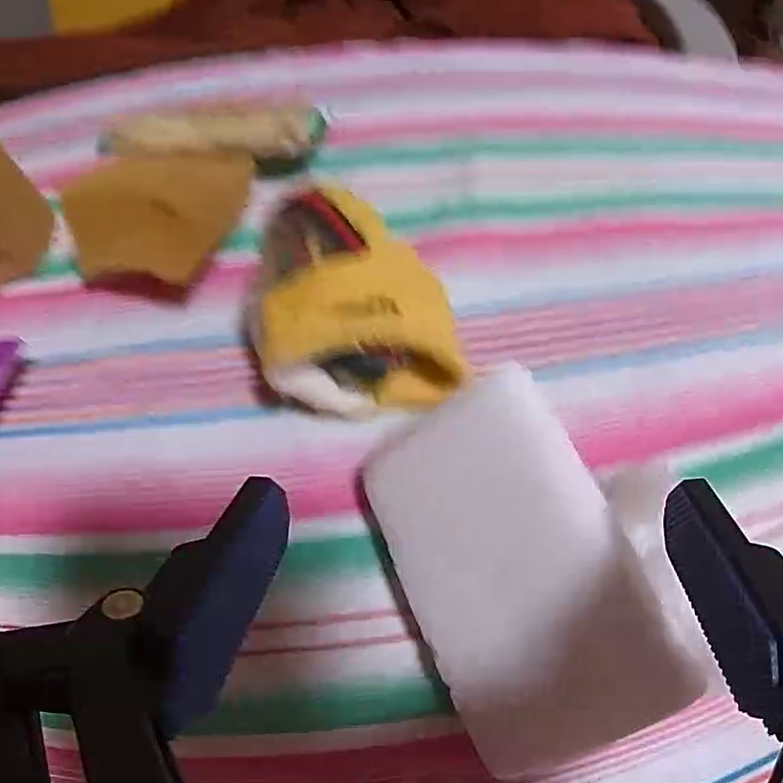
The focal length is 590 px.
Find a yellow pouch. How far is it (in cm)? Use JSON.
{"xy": [354, 316], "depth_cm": 16.5}
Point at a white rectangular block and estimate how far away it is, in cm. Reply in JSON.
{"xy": [536, 574], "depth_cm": 12.6}
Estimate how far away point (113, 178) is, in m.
0.185
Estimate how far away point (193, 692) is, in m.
0.063
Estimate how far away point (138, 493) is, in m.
0.159
